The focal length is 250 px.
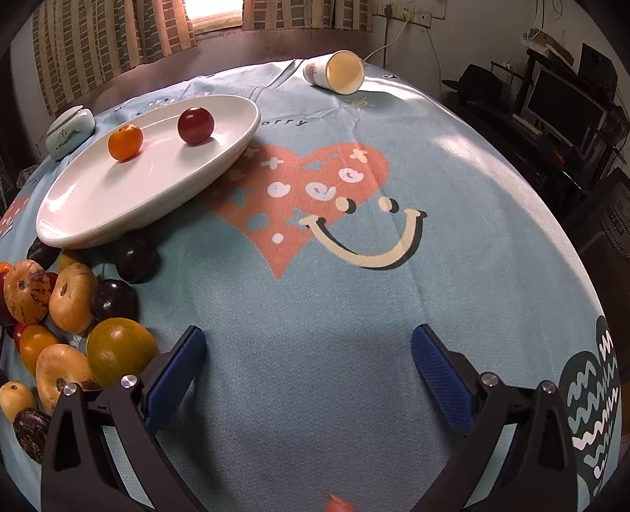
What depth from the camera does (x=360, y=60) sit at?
0.28 metres

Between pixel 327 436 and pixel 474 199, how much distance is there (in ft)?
0.61

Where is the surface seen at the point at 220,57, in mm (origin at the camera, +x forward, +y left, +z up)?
(709, 380, 811)

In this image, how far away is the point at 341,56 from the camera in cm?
26.5

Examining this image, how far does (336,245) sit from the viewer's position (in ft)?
0.46

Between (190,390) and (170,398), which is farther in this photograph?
(190,390)

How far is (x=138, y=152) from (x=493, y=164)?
0.39 m

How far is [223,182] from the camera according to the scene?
17.8cm

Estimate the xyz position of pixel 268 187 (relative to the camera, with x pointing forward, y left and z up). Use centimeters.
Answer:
(17.2, 3.3, 4.9)

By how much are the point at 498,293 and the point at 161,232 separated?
221 mm

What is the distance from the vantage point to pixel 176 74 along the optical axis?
714mm

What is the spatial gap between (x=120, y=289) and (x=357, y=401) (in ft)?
0.44

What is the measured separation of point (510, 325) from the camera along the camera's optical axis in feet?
0.34

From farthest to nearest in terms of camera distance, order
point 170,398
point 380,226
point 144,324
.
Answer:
point 380,226 → point 144,324 → point 170,398

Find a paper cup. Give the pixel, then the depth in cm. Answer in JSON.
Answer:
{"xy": [335, 72], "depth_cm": 28.3}

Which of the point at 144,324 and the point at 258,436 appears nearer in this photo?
the point at 258,436

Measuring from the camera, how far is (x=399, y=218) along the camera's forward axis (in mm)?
151

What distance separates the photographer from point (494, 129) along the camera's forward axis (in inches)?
25.65
